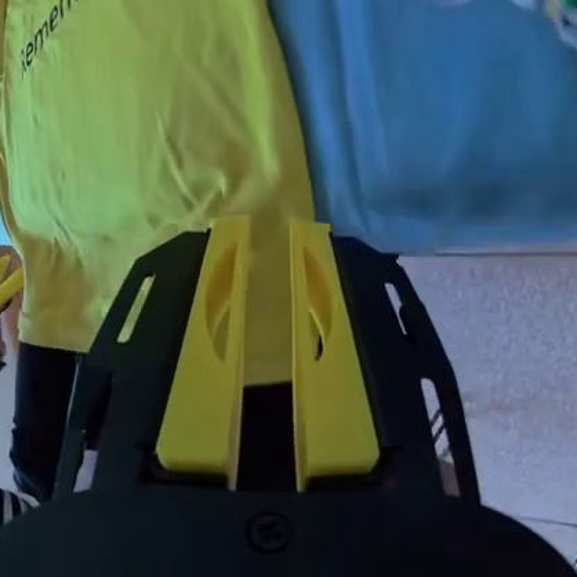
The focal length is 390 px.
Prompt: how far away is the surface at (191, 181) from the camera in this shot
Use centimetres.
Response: 33.1 cm, roughly.

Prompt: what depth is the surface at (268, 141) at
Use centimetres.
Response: It's about 26.6 cm away.

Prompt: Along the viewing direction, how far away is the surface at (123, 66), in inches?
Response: The surface at (123, 66) sits about 14.2 in away.

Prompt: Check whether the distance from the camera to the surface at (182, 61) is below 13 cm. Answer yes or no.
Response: no

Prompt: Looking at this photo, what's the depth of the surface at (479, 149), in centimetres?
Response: 19.0 cm, roughly.

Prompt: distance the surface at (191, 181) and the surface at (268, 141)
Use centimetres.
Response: About 9.9 cm.

